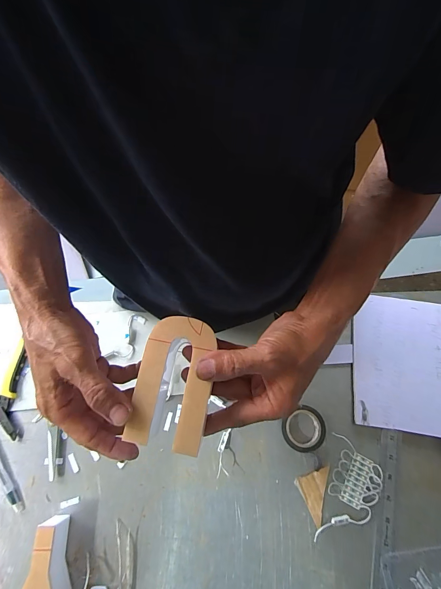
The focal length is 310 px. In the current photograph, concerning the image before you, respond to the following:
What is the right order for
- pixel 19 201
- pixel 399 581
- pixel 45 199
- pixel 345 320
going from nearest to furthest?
pixel 45 199
pixel 345 320
pixel 19 201
pixel 399 581

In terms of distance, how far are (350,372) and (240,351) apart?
28.4cm

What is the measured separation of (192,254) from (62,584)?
0.445m

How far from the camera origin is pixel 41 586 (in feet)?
1.162

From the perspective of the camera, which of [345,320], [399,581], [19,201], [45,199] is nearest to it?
[45,199]

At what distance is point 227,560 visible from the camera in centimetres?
39.7

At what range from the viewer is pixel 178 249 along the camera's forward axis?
272mm

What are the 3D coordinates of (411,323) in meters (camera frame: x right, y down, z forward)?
(0.305, 0.046, 0.497)

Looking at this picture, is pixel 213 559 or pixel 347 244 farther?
pixel 213 559

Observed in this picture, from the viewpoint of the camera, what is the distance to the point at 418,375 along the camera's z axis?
466 mm

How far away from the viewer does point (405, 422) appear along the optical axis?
1.434 feet

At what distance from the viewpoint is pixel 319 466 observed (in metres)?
0.427

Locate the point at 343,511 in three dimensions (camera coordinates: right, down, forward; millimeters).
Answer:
(163, 285, 411)

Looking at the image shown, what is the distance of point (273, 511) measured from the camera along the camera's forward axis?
41.7cm

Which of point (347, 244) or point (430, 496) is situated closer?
point (347, 244)

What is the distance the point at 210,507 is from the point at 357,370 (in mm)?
283

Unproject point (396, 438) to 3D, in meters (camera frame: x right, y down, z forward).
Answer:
(0.249, 0.205, 0.442)

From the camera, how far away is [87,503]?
0.420m

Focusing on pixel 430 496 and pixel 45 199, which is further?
pixel 430 496

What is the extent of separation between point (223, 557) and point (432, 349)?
0.418 meters

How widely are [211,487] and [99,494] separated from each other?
0.152 metres

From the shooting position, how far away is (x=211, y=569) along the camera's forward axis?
39.5 centimetres

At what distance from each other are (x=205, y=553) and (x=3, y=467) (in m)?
0.300
